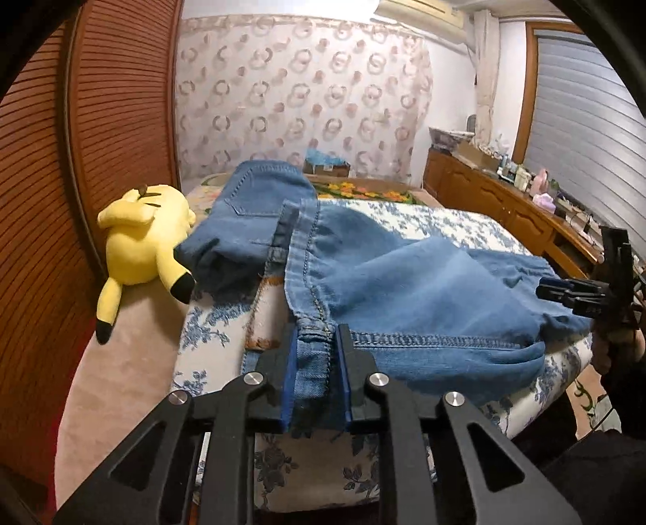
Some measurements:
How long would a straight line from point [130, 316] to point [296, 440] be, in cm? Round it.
52 centimetres

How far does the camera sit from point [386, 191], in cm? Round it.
145 centimetres

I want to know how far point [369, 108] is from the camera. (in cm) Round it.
175 centimetres

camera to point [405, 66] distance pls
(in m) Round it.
1.50 metres

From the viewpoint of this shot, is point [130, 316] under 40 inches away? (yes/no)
Yes

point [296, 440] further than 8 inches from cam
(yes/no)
No

